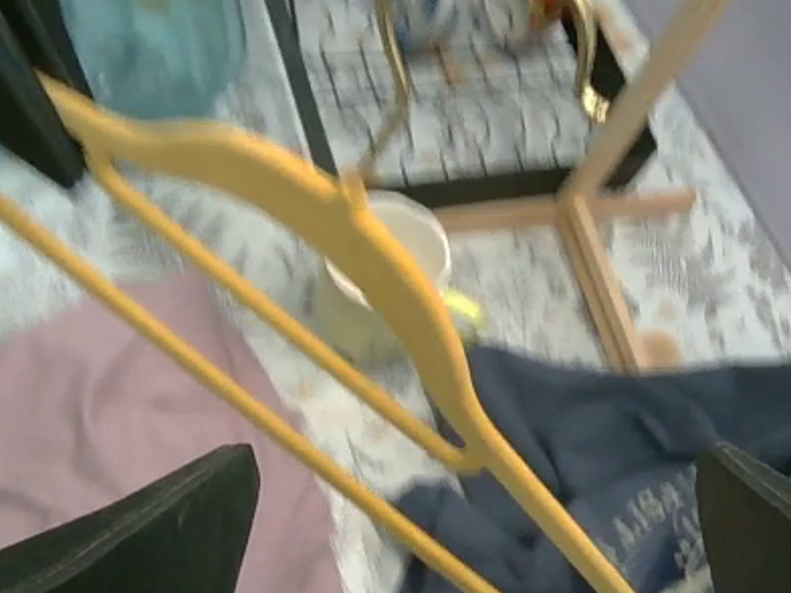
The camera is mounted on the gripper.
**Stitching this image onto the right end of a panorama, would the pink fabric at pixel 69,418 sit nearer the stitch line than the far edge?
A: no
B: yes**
B

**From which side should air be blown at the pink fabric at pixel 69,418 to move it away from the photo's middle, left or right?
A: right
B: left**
A

